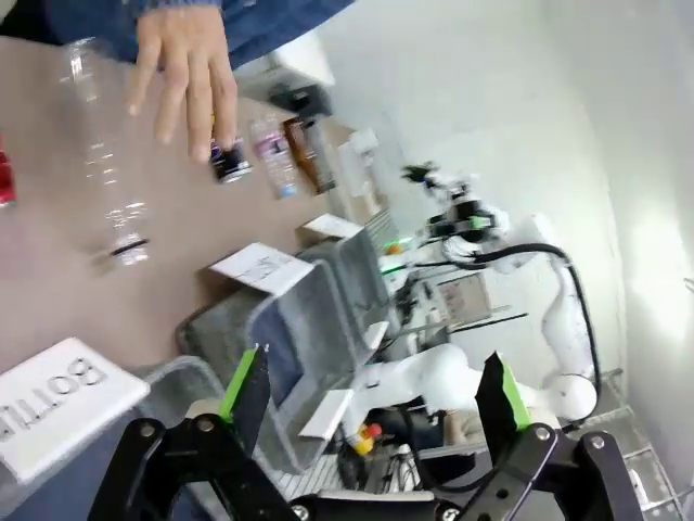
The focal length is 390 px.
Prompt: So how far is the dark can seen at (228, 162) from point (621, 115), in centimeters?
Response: 278.8

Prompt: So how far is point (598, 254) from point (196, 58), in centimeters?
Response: 359.0

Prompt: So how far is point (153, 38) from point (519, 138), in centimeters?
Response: 330.4

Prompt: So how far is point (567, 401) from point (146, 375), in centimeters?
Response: 85.4

